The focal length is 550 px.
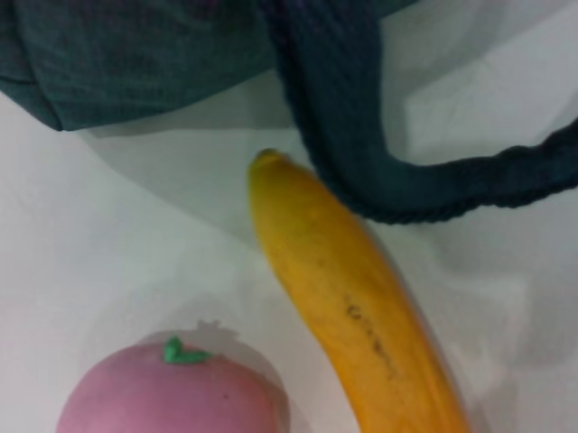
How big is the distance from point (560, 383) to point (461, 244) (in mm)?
67

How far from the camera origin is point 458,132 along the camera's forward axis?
22.6 cm

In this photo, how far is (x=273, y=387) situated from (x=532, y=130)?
15.1cm

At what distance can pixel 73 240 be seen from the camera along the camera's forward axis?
0.800 feet

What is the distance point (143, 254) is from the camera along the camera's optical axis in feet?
0.791

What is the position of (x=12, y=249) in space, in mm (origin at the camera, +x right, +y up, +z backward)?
(-127, -14, -247)

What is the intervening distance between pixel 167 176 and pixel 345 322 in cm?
10.5

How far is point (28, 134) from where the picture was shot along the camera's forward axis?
0.247m

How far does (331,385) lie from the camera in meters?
0.233

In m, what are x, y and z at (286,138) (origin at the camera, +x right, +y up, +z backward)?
(-0.004, 0.035, -0.236)

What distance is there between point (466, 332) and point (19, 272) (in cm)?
19.6

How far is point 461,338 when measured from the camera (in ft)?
0.731

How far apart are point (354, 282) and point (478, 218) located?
0.067 meters

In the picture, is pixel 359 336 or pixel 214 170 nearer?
pixel 359 336

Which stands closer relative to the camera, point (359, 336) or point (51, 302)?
point (359, 336)

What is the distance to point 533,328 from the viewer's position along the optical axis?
219mm

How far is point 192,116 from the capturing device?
0.789 ft

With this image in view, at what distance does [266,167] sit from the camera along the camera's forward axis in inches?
8.46

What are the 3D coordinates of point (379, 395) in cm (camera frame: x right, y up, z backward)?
(2.9, -6.1, -18.9)

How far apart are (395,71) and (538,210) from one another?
0.266 ft
